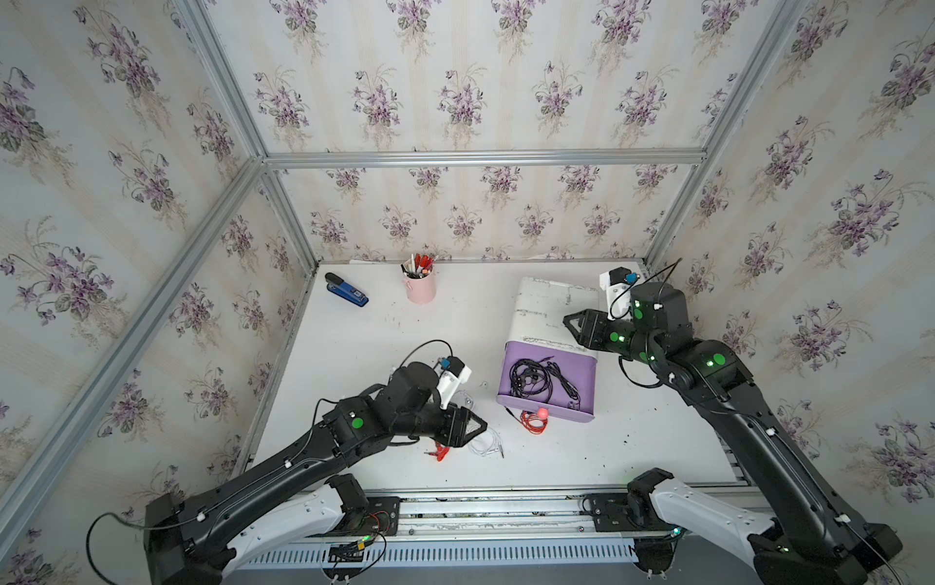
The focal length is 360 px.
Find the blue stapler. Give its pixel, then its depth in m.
(336, 285), 1.118 m
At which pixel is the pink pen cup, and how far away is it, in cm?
(419, 291), 112.3 cm
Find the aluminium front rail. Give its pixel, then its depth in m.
(428, 513), 0.763 m
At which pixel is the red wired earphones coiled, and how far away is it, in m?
(536, 422), 0.880 m
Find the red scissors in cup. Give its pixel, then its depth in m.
(424, 262), 1.062 m
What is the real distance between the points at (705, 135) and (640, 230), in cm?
32.8
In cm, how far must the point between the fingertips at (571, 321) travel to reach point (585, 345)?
10.9
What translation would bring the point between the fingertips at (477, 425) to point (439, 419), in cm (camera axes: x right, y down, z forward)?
-6.6, -3.9, -8.1
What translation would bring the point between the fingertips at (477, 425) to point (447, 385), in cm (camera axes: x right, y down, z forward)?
-5.6, -8.7, -4.3
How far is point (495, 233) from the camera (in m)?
1.19
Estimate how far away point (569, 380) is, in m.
0.77
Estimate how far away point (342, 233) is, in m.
1.18
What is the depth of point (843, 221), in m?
0.65
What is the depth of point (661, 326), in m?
0.49
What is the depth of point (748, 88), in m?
0.82
